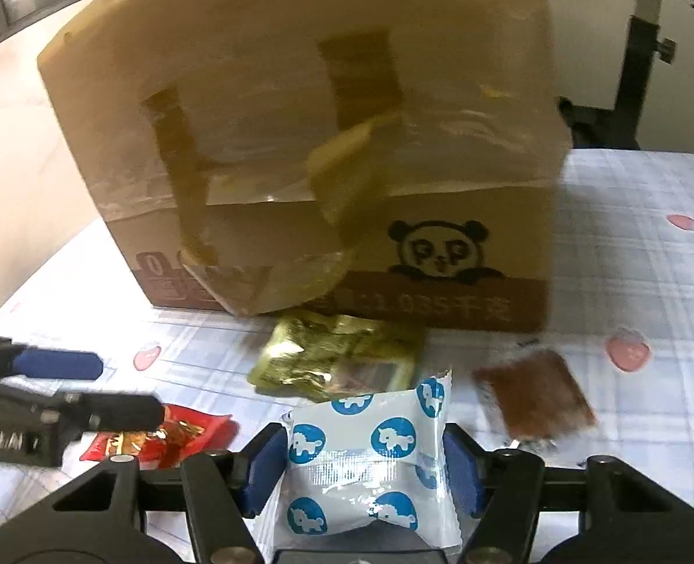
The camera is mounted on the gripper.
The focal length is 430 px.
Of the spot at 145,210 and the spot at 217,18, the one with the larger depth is the spot at 145,210.
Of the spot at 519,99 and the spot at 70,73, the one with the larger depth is the spot at 70,73.
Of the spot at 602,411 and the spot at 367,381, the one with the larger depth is the spot at 367,381.
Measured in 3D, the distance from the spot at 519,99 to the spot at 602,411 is 5 inches.
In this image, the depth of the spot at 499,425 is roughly 7 inches.
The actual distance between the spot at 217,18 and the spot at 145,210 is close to 5 inches.
